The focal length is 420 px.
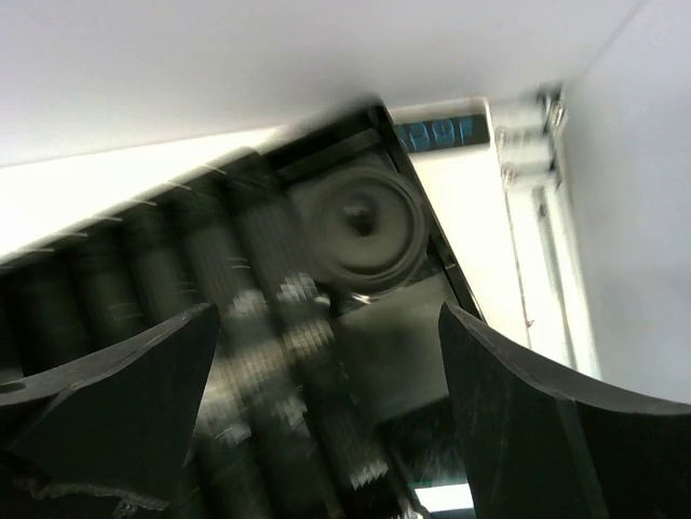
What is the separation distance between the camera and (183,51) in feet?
0.770

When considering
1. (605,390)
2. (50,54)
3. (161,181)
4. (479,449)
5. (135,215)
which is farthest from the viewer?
(161,181)

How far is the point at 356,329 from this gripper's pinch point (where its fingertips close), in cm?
15.8

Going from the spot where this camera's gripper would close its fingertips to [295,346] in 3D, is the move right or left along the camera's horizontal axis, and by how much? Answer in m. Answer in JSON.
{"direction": "left", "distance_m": 0.030}

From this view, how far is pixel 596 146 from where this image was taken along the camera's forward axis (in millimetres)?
299

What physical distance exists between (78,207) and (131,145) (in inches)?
2.60

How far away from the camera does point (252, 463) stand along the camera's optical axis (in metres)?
0.290

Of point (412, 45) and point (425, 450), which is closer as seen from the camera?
point (412, 45)

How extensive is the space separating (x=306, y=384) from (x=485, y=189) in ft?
0.637

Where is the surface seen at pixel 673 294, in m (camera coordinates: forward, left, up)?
(0.240, -0.188, -0.016)

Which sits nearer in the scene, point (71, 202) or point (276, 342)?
point (276, 342)

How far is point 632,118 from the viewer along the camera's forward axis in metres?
0.258

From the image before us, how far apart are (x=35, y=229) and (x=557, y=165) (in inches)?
16.68

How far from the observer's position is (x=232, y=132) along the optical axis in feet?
1.093

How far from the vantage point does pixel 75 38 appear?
0.707 feet

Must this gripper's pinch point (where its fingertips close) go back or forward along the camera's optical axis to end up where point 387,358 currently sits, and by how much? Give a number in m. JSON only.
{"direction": "forward", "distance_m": 0.152}

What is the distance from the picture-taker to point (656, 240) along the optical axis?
0.813 ft

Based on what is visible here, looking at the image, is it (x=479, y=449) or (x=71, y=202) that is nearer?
(x=479, y=449)

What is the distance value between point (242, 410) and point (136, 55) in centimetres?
23.3

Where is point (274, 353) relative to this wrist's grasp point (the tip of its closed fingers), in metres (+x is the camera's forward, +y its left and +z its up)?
(0.151, 0.044, -0.045)

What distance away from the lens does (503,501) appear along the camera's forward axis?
3.58 inches

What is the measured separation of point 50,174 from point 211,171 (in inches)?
6.48

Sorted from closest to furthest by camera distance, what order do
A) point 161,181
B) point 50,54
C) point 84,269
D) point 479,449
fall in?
1. point 479,449
2. point 50,54
3. point 84,269
4. point 161,181

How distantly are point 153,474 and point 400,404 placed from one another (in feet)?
0.716

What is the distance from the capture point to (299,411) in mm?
295

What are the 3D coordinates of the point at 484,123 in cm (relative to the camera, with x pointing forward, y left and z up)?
(32.3, -10.6, 10.9)

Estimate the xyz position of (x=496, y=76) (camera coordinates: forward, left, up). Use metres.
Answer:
(0.297, -0.107, 0.134)
